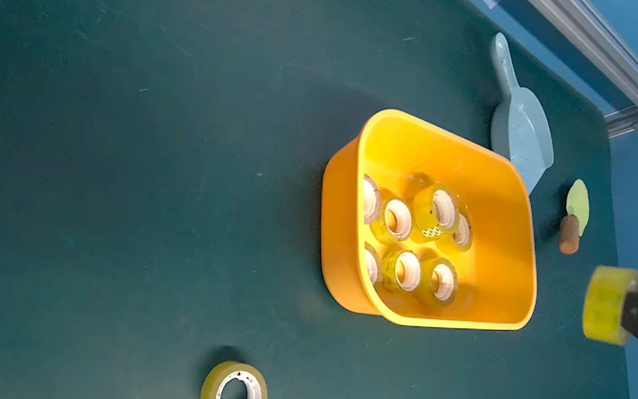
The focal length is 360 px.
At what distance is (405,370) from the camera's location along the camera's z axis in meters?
0.350

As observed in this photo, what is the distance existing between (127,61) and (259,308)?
0.638 ft

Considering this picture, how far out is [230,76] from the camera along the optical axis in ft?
0.980

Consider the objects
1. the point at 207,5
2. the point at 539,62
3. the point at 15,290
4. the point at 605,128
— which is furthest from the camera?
the point at 605,128

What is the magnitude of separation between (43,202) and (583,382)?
2.295 feet

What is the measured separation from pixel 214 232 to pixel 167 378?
10.1 cm

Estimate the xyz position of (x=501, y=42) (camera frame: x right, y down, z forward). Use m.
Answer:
(0.225, -0.183, 0.516)

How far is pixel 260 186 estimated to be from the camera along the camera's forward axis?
293 mm

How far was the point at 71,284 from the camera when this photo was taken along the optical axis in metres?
0.199

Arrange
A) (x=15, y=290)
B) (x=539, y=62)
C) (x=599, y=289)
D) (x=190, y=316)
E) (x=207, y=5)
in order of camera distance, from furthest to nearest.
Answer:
(x=539, y=62) > (x=207, y=5) > (x=599, y=289) > (x=190, y=316) > (x=15, y=290)

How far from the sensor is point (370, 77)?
0.400 m

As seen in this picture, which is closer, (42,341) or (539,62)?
(42,341)

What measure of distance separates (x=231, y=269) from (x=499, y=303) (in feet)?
0.959

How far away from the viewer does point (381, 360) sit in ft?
1.098

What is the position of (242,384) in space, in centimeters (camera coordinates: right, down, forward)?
(-5.7, 12.8, 24.8)

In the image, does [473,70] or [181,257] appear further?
[473,70]

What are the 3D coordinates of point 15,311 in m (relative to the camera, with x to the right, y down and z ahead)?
(-0.174, 0.059, 0.180)

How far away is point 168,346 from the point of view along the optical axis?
0.225 metres

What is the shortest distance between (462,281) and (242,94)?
302 millimetres

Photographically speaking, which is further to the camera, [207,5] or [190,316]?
[207,5]

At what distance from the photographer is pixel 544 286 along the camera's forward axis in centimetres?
53.7

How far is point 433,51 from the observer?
0.478m

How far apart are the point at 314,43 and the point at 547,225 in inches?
16.97
